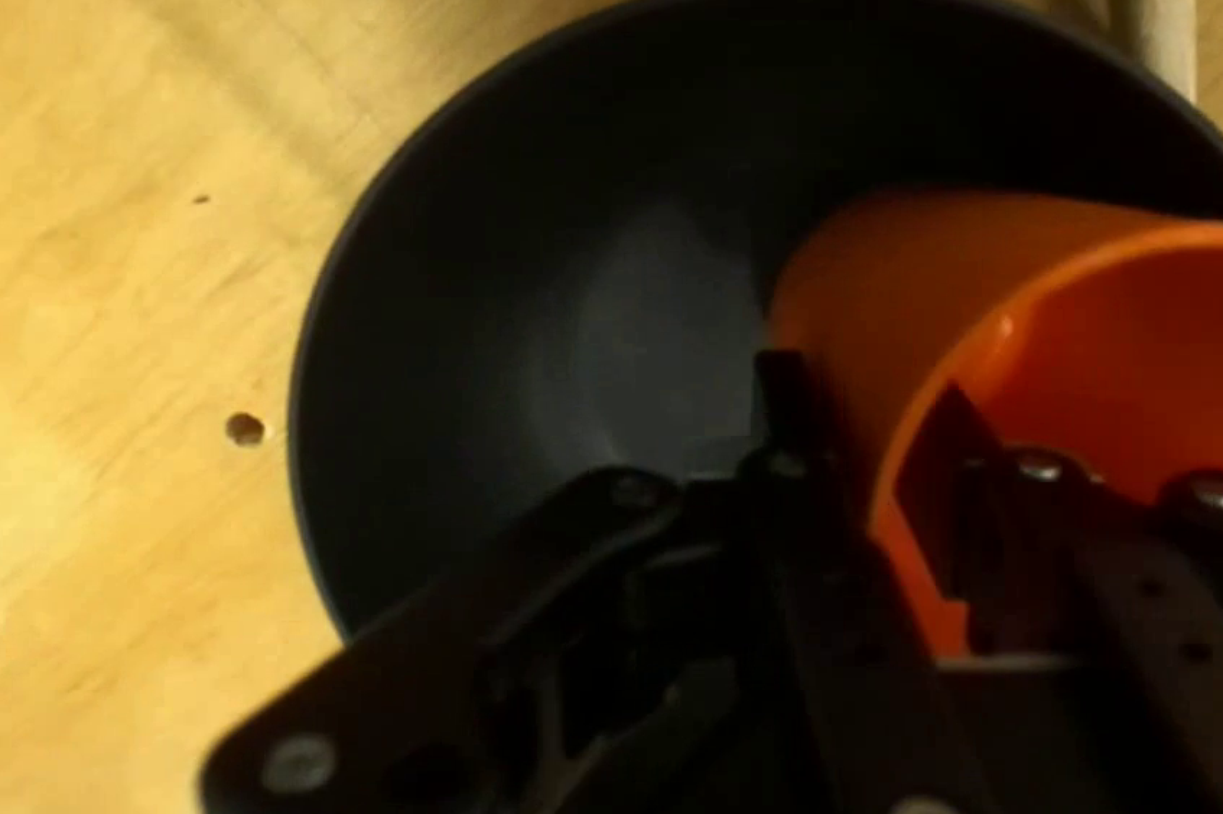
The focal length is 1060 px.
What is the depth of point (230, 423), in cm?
25.4
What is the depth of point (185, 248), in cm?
23.9
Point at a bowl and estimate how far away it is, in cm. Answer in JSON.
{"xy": [485, 251], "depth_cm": 20.4}
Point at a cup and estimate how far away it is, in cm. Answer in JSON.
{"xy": [1194, 354], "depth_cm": 18.4}
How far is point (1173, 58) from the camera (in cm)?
19.6
